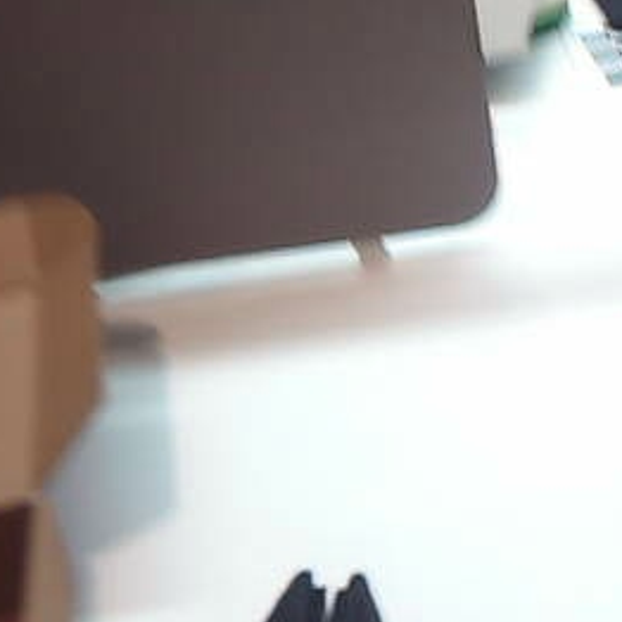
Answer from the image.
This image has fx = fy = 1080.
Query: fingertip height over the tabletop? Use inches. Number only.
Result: 12.1
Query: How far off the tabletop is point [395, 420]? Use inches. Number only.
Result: 0.0
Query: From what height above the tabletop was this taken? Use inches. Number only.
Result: 15.0
